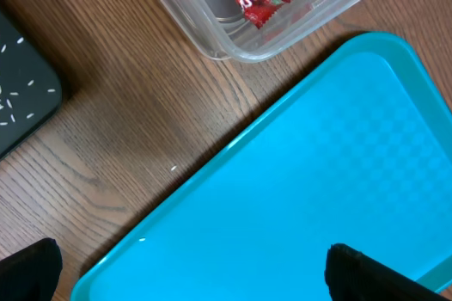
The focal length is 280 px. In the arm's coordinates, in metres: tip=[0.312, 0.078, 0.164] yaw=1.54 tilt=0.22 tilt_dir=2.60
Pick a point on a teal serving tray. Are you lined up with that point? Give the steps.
Teal serving tray: at (305, 189)
Where the gripper would land: (173, 144)
Offset right in the image ~ 0.134 m
Offset up in the image ~ -0.048 m
Image right, in the arm's axes = (cos(yaw), sin(yaw)) = (cos(1.54), sin(1.54)) = (0.031, 1.000)
Image up, in the arm's axes = (-sin(yaw), cos(yaw)) = (-1.000, 0.031)
Move = offset right * image right + offset up * image up = 0.134 * (0.031, 1.000) + (-0.048) * (-1.000, 0.031) = (0.052, 0.133) m
Target = tip + move = (0.312, 0.078) + (0.052, 0.133) = (0.364, 0.211) m
Distance to move = sqrt(0.052**2 + 0.133**2) = 0.143 m
Lined up (within 0.02 m)? 0.143 >= 0.02, so no
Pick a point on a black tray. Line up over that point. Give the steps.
Black tray: at (14, 95)
Where the gripper would land: (173, 144)
Offset right in the image ~ -0.132 m
Offset up in the image ~ 0.043 m
Image right, in the arm's axes = (cos(yaw), sin(yaw)) = (cos(1.54), sin(1.54)) = (0.031, 1.000)
Image up, in the arm's axes = (-sin(yaw), cos(yaw)) = (-1.000, 0.031)
Move = offset right * image right + offset up * image up = -0.132 * (0.031, 1.000) + 0.043 * (-1.000, 0.031) = (-0.047, -0.131) m
Target = tip + move = (0.312, 0.078) + (-0.047, -0.131) = (0.265, -0.053) m
Distance to move = sqrt((-0.047)**2 + (-0.131)**2) = 0.139 m
Lined up to begin with (within 0.02 m)? 0.139 >= 0.02, so no
